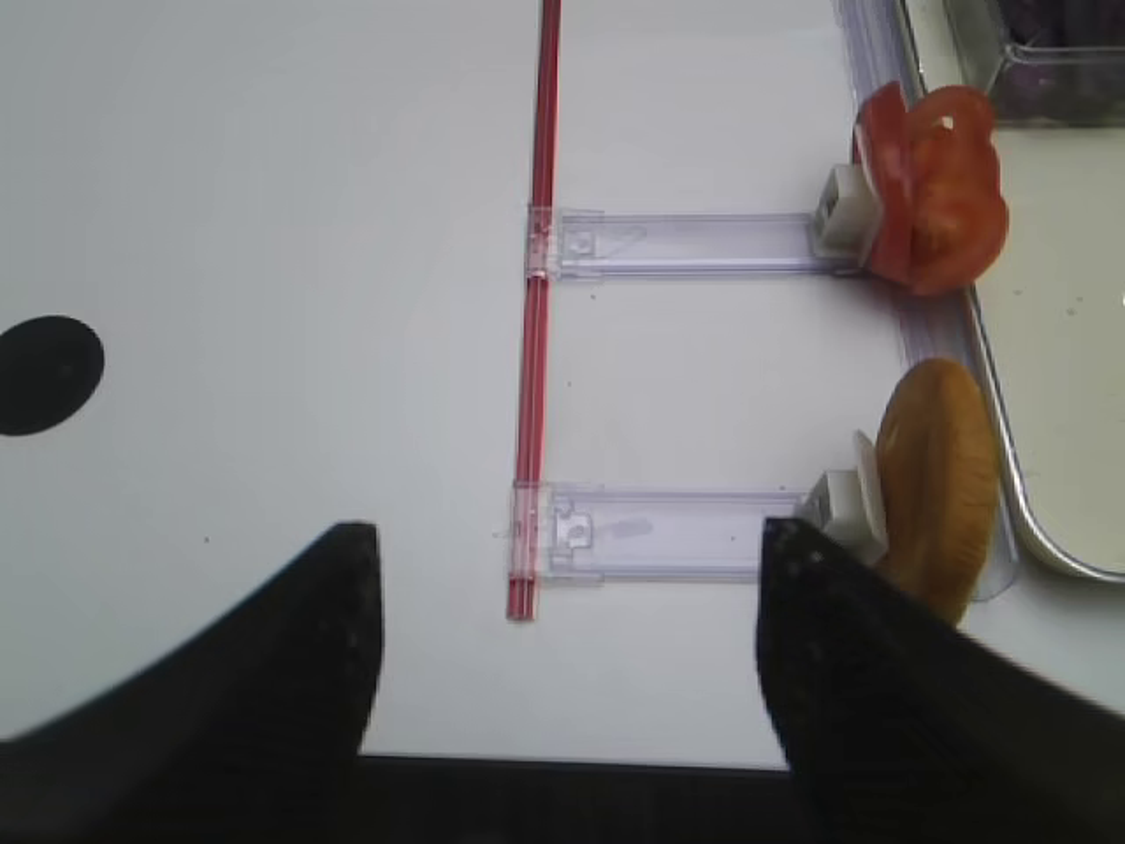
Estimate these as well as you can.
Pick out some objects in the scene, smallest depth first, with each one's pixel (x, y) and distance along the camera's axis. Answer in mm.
orange toy bread: [937, 456]; 256 mm
red strip: [521, 603]; 330 mm
metal tray: [1059, 475]; 345 mm
red toy tomato: [932, 167]; 367 mm
black disc: [50, 366]; 390 mm
clear plastic rail: [580, 245]; 409 mm

